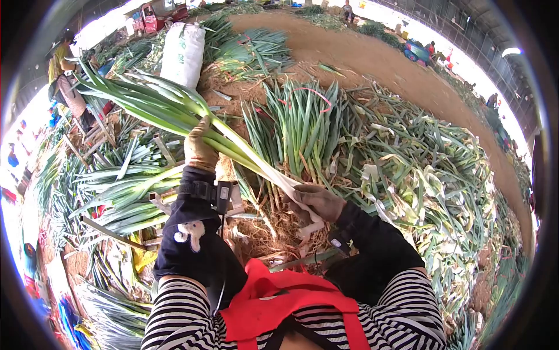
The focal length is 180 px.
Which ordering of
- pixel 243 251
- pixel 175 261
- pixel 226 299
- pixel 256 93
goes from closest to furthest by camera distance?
pixel 175 261
pixel 226 299
pixel 243 251
pixel 256 93

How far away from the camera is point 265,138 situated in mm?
1087

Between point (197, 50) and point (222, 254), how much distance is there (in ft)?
4.974

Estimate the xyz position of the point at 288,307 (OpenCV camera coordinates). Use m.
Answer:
(0.022, 0.198, 0.212)

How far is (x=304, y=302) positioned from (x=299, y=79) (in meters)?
1.694

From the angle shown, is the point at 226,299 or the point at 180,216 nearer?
the point at 180,216

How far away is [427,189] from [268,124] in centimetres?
104.7

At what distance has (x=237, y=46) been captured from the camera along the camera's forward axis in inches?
54.23

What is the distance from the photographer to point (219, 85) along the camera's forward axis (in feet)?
4.575

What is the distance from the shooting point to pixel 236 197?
65.3cm

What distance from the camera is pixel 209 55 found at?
4.403 feet

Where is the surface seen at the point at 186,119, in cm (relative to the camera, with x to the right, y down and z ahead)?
(-20.3, -12.9, 36.5)

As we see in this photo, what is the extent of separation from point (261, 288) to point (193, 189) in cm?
28.6

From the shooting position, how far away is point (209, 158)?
0.365m

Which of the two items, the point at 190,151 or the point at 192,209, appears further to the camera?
the point at 190,151

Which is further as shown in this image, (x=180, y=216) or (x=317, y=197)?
(x=317, y=197)

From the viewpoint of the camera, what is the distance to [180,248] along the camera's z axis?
10.41 inches

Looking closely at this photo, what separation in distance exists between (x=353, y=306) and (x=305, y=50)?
2.729m

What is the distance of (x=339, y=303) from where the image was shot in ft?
0.706

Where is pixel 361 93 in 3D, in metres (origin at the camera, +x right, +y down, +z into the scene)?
(0.845, -0.786, 1.456)

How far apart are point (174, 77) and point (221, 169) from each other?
0.985 meters

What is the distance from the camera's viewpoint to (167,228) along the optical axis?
0.281m

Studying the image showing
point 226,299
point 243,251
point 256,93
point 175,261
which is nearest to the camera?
point 175,261
